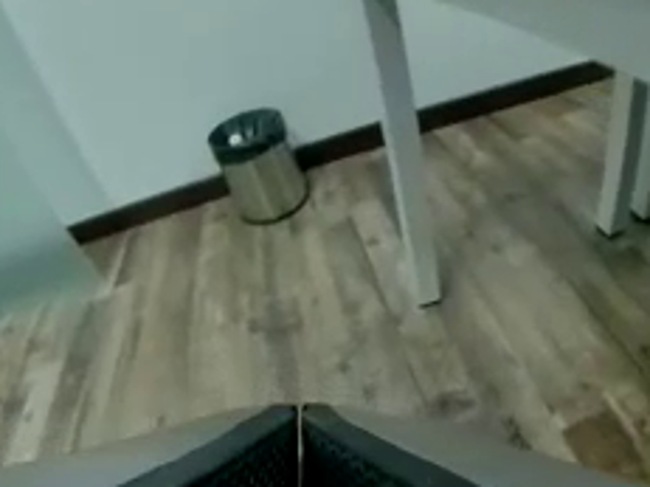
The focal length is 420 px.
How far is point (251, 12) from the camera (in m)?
1.209
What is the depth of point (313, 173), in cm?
149.6
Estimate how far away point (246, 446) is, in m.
0.091
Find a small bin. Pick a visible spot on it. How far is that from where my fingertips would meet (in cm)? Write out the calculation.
Where the fingertips would meet: at (287, 394), depth ≈ 10.7 cm
Small bin: at (265, 178), depth ≈ 124.3 cm
Ahead = object depth - fingertip depth = 124.3 - 10.7 = 113.6 cm
Right of the fingertips ≈ -13.4 cm
Down from the fingertips ≈ -10.1 cm
Total distance = √(ahead² + right² + down²) = √(113.6² + (-13.4)² + (-10.1)²) = 114.8 cm
